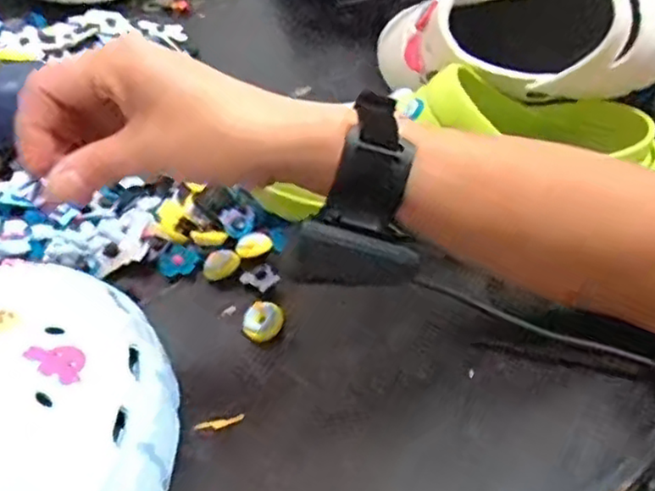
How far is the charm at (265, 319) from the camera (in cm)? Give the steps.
Opposite edges: (260, 300), (260, 343)
Physical span ≈ 2.6 cm
Span in the image = 343 - 300 = 43 px
Focal length ≈ 660 px
Depth = focal length · physical span / span in the image = 660 · 2.6 / 43 = 39.9 cm
